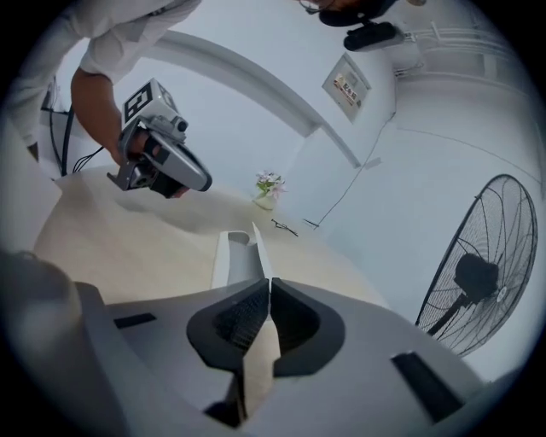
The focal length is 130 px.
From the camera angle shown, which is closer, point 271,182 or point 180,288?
point 180,288

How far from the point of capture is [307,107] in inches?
30.16

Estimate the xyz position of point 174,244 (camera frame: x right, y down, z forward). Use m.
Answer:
(-0.156, 0.045, 0.172)

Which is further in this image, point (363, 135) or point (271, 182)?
point (363, 135)

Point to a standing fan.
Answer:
(482,273)

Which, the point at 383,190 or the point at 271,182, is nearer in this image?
the point at 271,182

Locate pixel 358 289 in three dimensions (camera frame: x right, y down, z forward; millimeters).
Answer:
(282, 244, 349)

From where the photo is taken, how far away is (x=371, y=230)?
106.2cm

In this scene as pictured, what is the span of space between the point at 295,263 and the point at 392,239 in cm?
114.8

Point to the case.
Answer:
(237,256)

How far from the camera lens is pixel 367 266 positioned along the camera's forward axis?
1.012m

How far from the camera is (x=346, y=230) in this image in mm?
1261

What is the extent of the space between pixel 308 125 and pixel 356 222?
103.2 cm

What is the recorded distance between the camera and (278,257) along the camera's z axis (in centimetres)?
30.0

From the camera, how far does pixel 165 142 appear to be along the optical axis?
12.4 cm

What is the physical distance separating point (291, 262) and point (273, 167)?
2.923 feet

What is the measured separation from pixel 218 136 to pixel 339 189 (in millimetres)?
1241

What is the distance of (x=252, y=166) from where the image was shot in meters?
0.964

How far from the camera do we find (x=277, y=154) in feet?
3.247
